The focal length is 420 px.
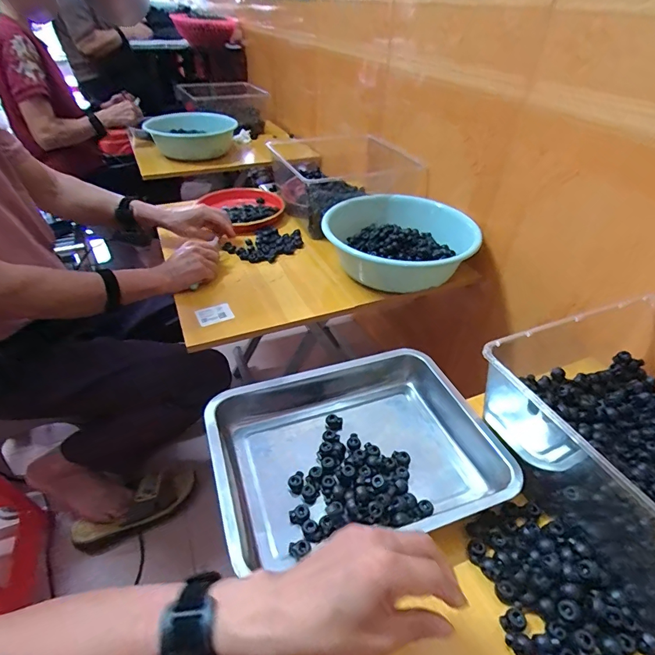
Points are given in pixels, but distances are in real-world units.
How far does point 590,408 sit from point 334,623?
1.364 feet

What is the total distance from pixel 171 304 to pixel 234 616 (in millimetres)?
783

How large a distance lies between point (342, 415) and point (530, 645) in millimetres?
302

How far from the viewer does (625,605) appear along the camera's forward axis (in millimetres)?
370

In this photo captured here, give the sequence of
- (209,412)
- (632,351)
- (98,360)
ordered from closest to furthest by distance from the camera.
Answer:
(209,412) < (632,351) < (98,360)

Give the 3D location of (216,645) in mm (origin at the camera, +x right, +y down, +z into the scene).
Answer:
(-73, 208, 272)

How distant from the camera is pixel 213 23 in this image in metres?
2.334

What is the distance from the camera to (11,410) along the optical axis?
0.757m

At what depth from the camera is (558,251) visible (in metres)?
0.713

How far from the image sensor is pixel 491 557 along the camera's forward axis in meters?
0.412

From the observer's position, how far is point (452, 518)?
0.408 metres

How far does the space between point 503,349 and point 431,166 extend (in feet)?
1.470

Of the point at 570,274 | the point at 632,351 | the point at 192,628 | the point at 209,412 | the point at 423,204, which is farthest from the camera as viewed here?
the point at 423,204

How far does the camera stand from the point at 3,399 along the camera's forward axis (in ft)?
2.425

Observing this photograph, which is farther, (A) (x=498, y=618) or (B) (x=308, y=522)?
(B) (x=308, y=522)

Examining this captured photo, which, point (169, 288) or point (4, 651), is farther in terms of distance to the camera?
point (169, 288)

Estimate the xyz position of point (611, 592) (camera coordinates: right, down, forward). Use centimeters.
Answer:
(25.7, 23.9, 37.5)

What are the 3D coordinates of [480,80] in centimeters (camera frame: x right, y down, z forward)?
(29.3, -47.2, 79.4)

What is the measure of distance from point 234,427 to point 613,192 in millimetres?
633

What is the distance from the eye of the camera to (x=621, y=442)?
50.1 centimetres

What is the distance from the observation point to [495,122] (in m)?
0.778

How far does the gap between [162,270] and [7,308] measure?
0.815 feet

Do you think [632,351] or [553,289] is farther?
[553,289]
